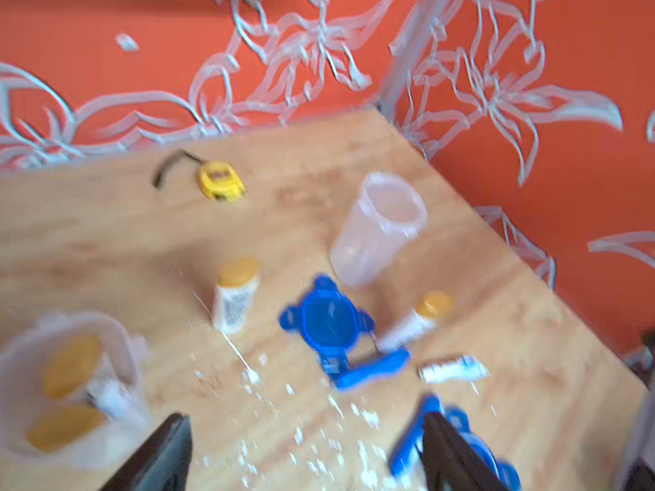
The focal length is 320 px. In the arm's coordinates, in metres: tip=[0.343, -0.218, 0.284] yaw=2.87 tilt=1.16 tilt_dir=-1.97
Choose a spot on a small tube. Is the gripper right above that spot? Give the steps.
Small tube: at (435, 304)
Going straight down, the gripper lands at: (226, 490)
Error right in the image ≈ 0.185 m
Error up in the image ≈ 0.145 m
Image right, in the arm's axes = (cos(yaw), sin(yaw)) = (cos(2.87), sin(2.87)) = (-0.963, 0.268)
Image up, in the arm's axes = (-sin(yaw), cos(yaw)) = (-0.268, -0.963)
Move = error right · image right + error up · image up = 0.185 · (-0.963, 0.268) + 0.145 · (-0.268, -0.963) = (-0.217, -0.090) m
Goal = tip + move = (0.343, -0.218) + (-0.217, -0.090) = (0.126, -0.308) m
Length of the move = √((-0.217)² + (-0.090)²) = 0.235 m
Lined up (within 0.02 m)? 0.235 ≥ 0.02, so no
